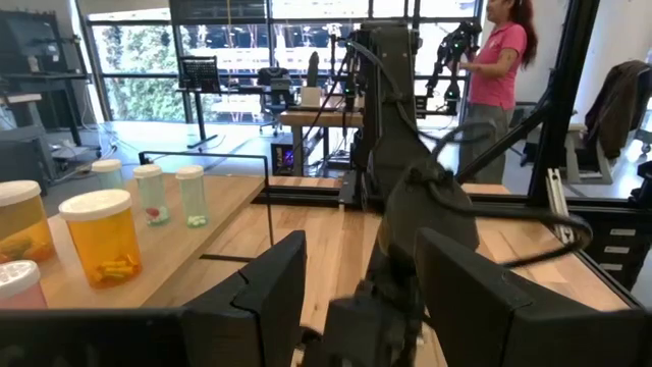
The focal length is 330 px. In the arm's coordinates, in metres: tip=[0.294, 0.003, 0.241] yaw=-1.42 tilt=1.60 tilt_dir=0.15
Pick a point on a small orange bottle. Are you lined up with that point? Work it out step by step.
Small orange bottle: at (96, 213)
Where the gripper would land if lowered straight down: below the image
Offset right in the image ≈ -0.174 m
Offset up in the image ≈ 0.117 m
Image right, in the arm's axes = (cos(yaw), sin(yaw)) = (cos(-1.42), sin(-1.42)) = (0.150, -0.989)
Image up, in the arm's axes = (-sin(yaw), cos(yaw)) = (0.989, 0.150)
Move = offset right * image right + offset up * image up = -0.174 * (0.150, -0.989) + 0.117 * (0.989, 0.150) = (0.090, 0.190) m
Goal = tip + move = (0.294, 0.003) + (0.090, 0.190) = (0.384, 0.193) m
Length of the move = sqrt(0.090^2 + 0.190^2) = 0.210 m
Lined up (within 0.02 m)? 0.210 >= 0.02, so no
